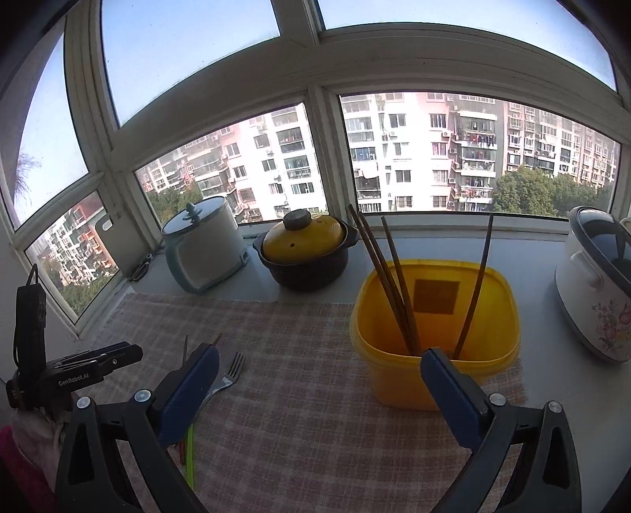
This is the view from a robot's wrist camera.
the spot at (365, 443) to the spot at (292, 140) dist (centimetres): 56.0
depth reading for the spot at (466, 303) (centimetres): 22.5
camera-nearest of the spot at (365, 443) and the spot at (292, 140): spot at (365, 443)
3D dist the spot at (466, 303) to the spot at (426, 369) (centimetres): 17.7
d(the spot at (508, 161), the spot at (267, 393)) (centimetres): 65.1
depth of the spot at (378, 458) (centimetres): 18.9
less depth (the spot at (267, 393) vs the spot at (426, 369)): spot at (426, 369)
